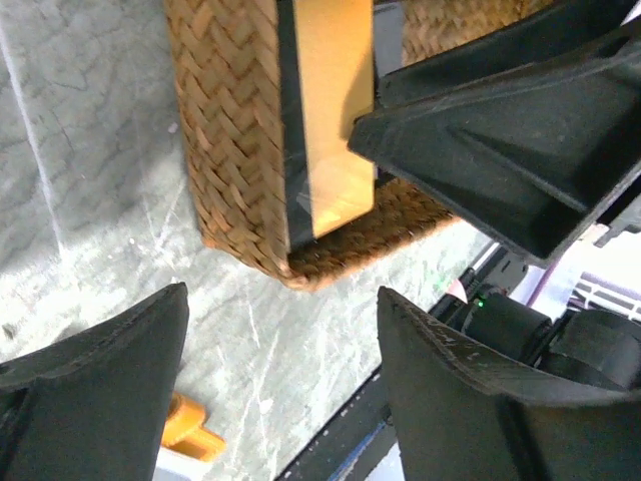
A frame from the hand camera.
[request] Looking at this photo, is the point at (195, 395) or the point at (94, 278) farther from where the picture was taken?
1) the point at (195, 395)
2) the point at (94, 278)
[reply] 1
[request] how far away is the point at (4, 130) from the camera in this shot
1) 81 mm
2) 130 mm
[reply] 2
[request] From where this photo was taken, how far away is the point at (239, 338)?
1) 233 mm
2) 504 mm
3) 50 mm
4) 107 mm
[reply] 1
[request] farther from camera: the point at (624, 309) than the point at (378, 241)?
1) No
2) Yes
[reply] 2
